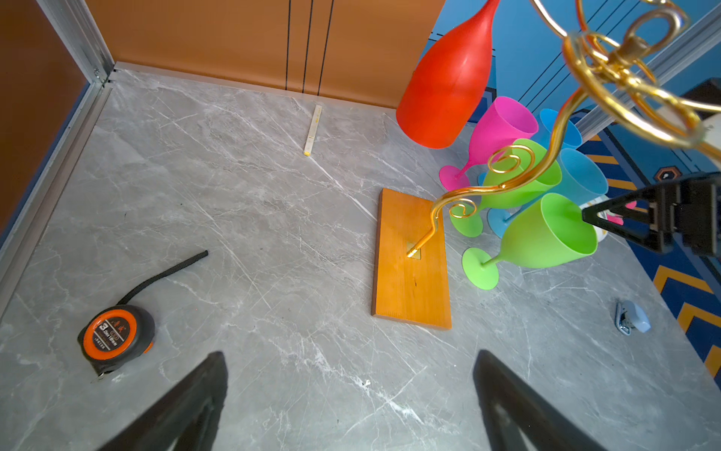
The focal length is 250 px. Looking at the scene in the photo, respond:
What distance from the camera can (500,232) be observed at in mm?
516

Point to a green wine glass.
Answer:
(546,234)

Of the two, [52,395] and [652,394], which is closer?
[52,395]

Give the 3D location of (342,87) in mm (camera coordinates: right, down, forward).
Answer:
(-21, -290, 589)

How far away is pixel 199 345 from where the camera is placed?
302mm

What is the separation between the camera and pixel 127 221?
1.130 feet

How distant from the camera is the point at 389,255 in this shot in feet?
1.321

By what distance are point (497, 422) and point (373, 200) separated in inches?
15.76

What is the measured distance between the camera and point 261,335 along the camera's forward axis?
0.324m

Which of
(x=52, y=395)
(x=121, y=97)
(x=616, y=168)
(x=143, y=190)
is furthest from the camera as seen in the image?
(x=616, y=168)

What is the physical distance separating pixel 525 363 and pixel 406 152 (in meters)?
0.414

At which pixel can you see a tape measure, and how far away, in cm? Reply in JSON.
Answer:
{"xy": [113, 335], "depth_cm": 25.8}

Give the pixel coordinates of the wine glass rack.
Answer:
(409, 269)

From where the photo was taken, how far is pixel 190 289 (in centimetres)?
32.7

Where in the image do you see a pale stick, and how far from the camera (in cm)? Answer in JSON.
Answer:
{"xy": [312, 129], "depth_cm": 50.2}

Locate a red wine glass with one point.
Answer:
(444,85)

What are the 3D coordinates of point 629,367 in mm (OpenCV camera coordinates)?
(496, 243, 451)

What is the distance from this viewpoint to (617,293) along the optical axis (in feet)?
1.733

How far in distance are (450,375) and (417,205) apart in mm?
256

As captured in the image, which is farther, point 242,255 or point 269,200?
point 269,200

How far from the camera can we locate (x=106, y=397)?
26.2cm

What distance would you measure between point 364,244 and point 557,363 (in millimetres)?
367
